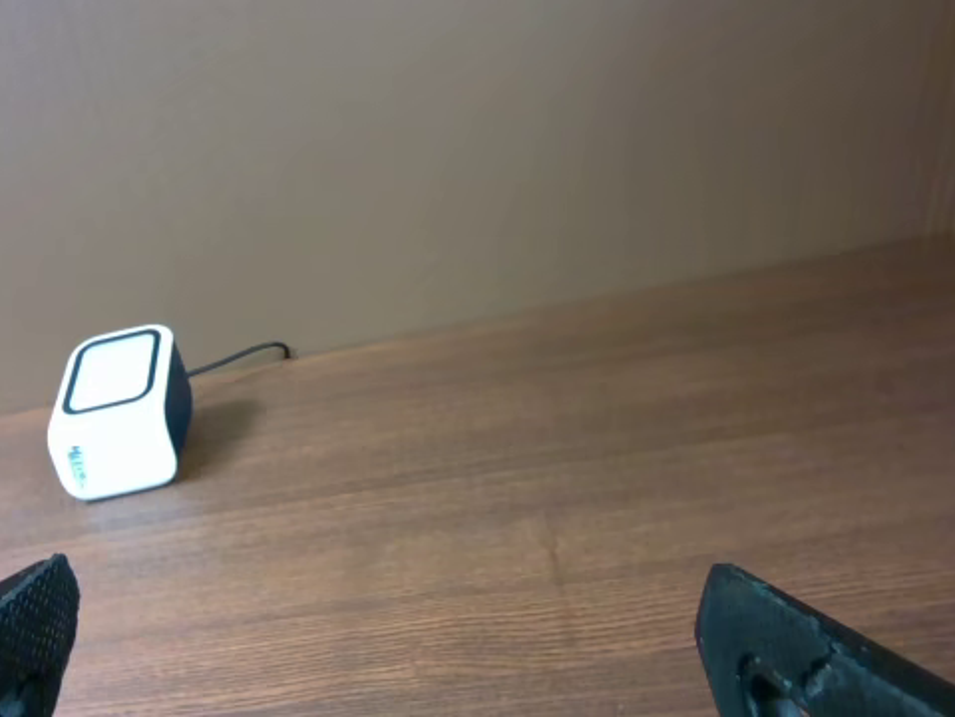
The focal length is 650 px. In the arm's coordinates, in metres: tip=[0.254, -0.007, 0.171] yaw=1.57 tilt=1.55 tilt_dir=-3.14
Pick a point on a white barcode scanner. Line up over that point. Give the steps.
White barcode scanner: pixel (122, 409)
Going straight down, the gripper lands: below the image
Gap right in the image ≈ -0.222 m
Gap up in the image ≈ 0.328 m
Image right, in the arm's axes = (cos(yaw), sin(yaw)) = (cos(1.57), sin(1.57)) = (0.001, 1.000)
Image up, in the arm's axes = (-sin(yaw), cos(yaw)) = (-1.000, 0.001)
Move = gap right × image right + gap up × image up = -0.222 × (0.001, 1.000) + 0.328 × (-1.000, 0.001) = (-0.328, -0.222) m
New position = tip + move = (0.254, -0.007) + (-0.328, -0.222) = (-0.074, -0.229) m
Length of the move = √((-0.328)² + (-0.222)²) = 0.396 m
Lined up before moving (within 0.02 m)? 0.396 ≥ 0.02, so no
